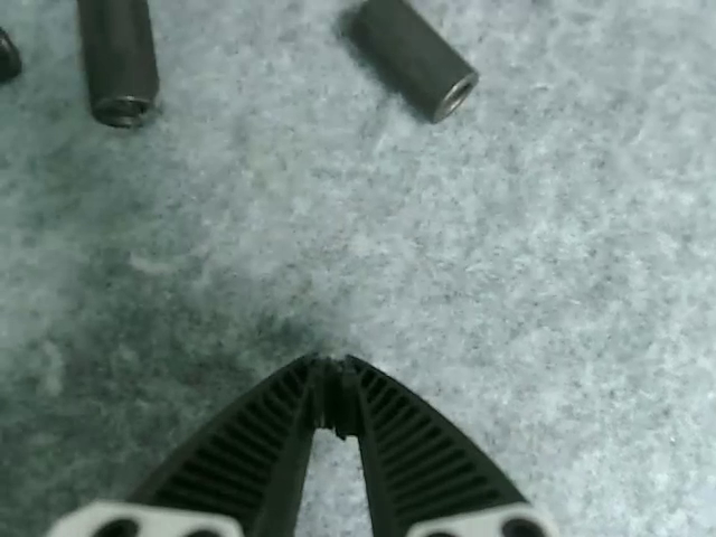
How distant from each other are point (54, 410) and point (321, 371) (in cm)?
6.8

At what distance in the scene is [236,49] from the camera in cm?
14.1

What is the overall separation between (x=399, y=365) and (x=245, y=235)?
52 mm

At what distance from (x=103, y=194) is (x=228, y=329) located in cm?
4.9

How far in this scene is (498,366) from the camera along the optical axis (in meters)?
0.130

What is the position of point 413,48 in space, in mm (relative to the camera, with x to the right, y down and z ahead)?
(11, -56, 128)

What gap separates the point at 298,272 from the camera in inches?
5.17

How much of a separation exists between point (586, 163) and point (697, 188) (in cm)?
3.1

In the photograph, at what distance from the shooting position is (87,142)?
0.135 meters

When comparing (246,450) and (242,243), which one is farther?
(242,243)

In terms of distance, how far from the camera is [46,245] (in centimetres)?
12.9

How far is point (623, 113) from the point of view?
14.1 centimetres

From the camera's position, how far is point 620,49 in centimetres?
14.4

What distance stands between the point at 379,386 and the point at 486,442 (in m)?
0.036

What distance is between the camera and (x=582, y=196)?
13.8 centimetres

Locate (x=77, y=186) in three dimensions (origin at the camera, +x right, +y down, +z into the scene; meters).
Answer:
(-0.077, -0.022, 0.133)

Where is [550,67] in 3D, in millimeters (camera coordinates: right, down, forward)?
(51, -57, 143)

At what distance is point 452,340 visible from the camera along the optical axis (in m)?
0.131

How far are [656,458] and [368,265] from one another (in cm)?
8.8

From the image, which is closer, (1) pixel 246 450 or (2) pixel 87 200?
(1) pixel 246 450

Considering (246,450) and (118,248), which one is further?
(118,248)
